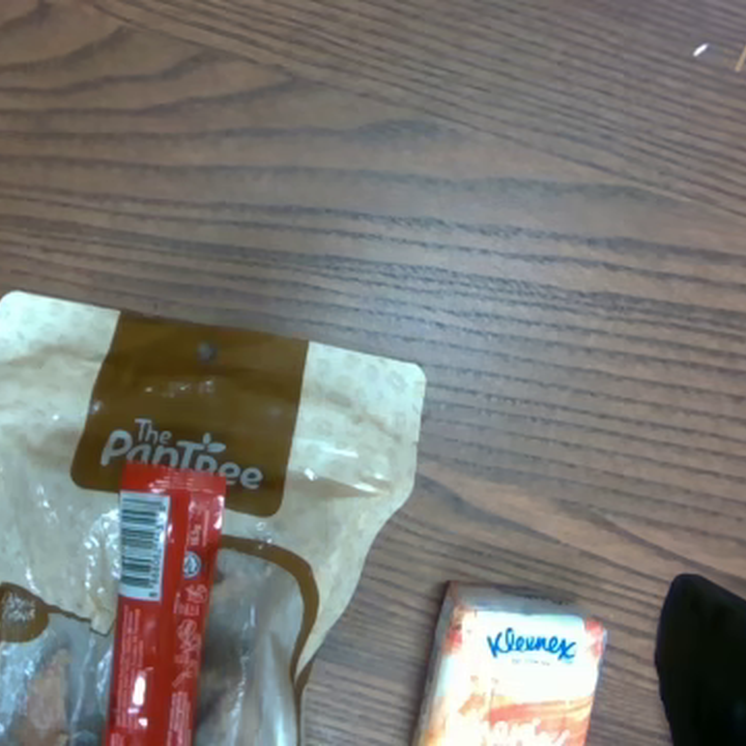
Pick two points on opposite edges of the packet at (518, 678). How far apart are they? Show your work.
True size ≈ 5.4 cm
Endpoints: (432, 661), (593, 694)
Size in the image = sqrt((593 - 432)^2 + (694 - 661)^2) = 164 px
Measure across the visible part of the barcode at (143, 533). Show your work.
True size ≈ 3.3 cm
Endpoints: (142, 599), (145, 494)
Size in the image = sqrt((145 - 142)^2 + (599 - 494)^2) = 105 px
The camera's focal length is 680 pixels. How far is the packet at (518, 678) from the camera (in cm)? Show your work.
Distance from the camera = focal length * true size / size in the image = 680 * 5.4 / 164 = 22.4 cm
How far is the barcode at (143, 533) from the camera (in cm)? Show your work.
Distance from the camera = focal length * true size / size in the image = 680 * 3.3 / 105 = 21.4 cm
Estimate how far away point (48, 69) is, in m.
0.24
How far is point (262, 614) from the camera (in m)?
0.22
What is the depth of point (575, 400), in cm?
24.8
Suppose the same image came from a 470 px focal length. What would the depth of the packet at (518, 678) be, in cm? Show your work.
Distance from the camera = focal length * true size / size in the image = 470 * 5.4 / 164 = 15.5 cm
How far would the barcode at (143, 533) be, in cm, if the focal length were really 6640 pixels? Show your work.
Distance from the camera = focal length * true size / size in the image = 6640 * 3.3 / 105 = 208.7 cm
